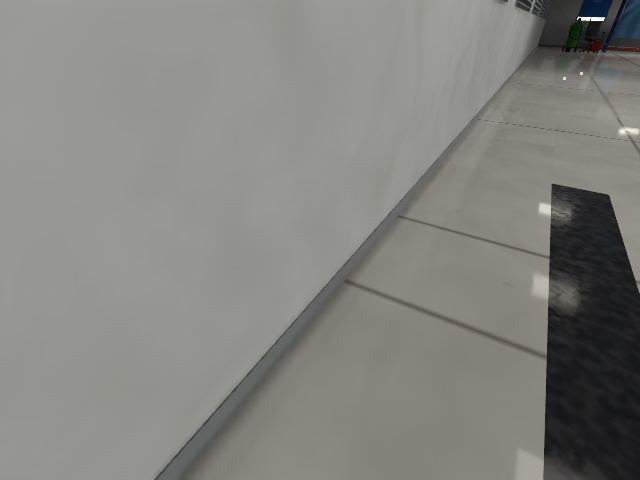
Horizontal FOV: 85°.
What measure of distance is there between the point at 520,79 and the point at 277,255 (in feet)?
23.556

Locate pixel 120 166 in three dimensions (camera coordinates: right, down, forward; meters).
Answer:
(-0.254, -0.093, 0.441)

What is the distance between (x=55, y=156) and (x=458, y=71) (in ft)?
7.392

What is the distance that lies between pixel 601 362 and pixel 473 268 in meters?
0.509

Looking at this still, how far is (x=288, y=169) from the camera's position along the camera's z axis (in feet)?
2.566

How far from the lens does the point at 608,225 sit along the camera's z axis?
1.775m

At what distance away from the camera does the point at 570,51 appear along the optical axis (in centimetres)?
1307.2

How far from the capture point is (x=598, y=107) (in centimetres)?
431.7

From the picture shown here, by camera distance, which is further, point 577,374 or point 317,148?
point 577,374

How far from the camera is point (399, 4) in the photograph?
104.7cm

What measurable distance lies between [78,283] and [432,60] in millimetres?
1604

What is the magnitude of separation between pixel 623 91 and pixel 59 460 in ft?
24.889

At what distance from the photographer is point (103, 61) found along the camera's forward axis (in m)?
0.388

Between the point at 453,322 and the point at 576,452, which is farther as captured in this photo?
the point at 453,322

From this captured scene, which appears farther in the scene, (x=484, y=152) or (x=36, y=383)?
(x=484, y=152)

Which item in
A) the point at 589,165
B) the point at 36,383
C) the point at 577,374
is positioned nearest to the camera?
the point at 36,383

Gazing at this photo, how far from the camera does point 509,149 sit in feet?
9.159

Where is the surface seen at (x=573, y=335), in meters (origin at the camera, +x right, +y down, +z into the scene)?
(0.834, 0.314, 1.141)

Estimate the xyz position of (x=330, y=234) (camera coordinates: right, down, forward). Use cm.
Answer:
(3.3, -1.8, 110.5)

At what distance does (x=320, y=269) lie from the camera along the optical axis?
111.8 centimetres

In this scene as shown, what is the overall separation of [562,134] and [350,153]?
3.135m

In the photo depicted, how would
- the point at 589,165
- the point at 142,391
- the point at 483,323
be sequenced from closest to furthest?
the point at 142,391 → the point at 483,323 → the point at 589,165

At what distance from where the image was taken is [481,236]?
165.1 centimetres
